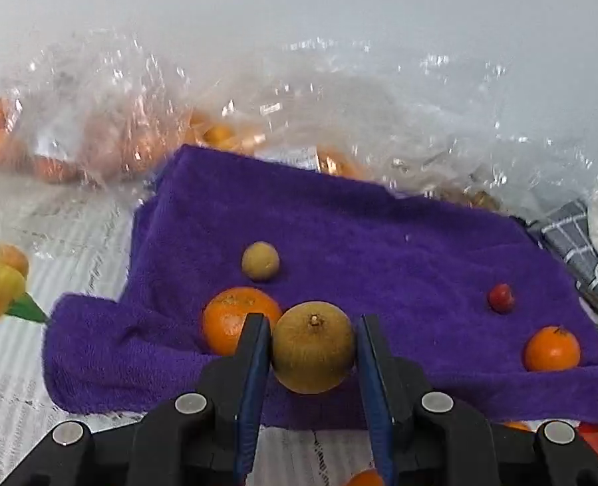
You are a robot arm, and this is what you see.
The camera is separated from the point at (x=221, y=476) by 6.9 cm.
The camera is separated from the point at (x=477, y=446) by 6.4 cm.
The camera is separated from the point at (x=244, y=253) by 25.6 cm.
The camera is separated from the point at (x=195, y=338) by 18.7 cm.
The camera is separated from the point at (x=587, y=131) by 50.6 cm.
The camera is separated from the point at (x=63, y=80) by 27.0 cm.
